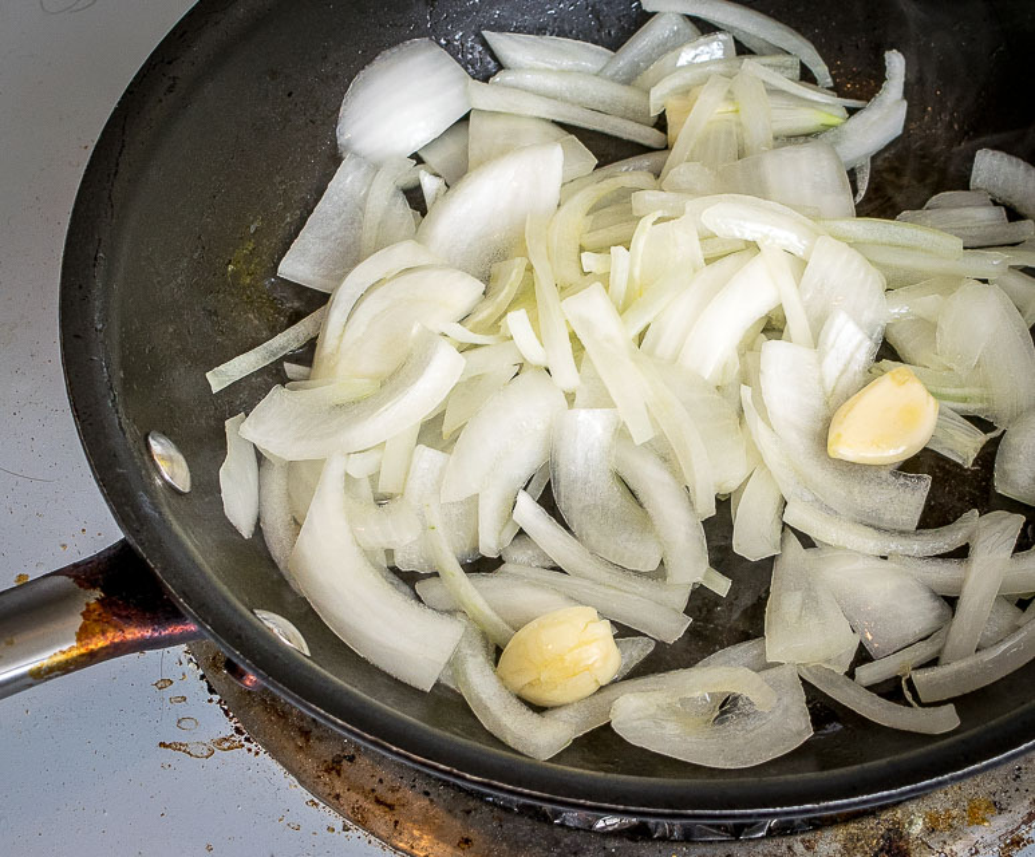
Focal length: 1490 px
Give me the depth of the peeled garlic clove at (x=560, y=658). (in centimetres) Approx. 31.3 centimetres
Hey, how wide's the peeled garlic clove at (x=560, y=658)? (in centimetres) Approx. 2.0 centimetres
